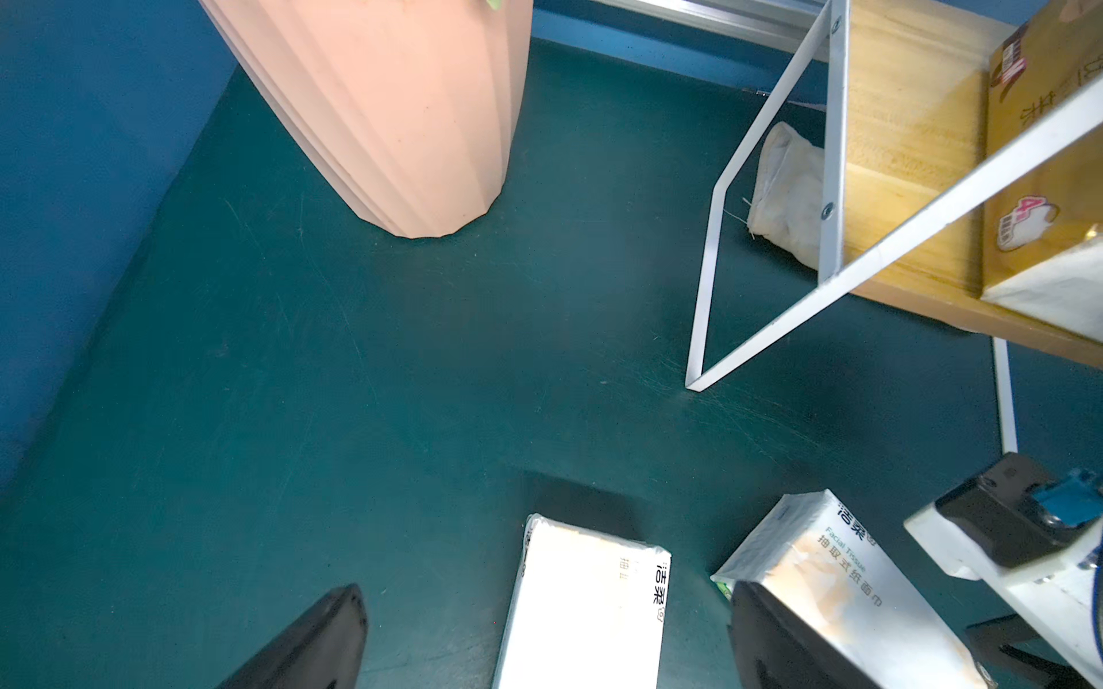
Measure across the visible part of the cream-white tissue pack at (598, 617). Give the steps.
Real size ≈ 8.8 cm
Edges: (512, 600), (662, 631)
Apparent size = √((662 - 512)² + (631 - 600)²) = 153 px
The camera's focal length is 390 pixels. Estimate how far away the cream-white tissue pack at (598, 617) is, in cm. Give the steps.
Depth = focal length × real size / apparent size = 390 × 8.8 / 153 = 22.4 cm
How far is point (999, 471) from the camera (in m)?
0.151
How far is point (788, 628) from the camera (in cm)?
7.2
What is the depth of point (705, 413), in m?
0.306
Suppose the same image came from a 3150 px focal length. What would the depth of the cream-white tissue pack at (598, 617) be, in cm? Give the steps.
Depth = focal length × real size / apparent size = 3150 × 8.8 / 153 = 181.2 cm
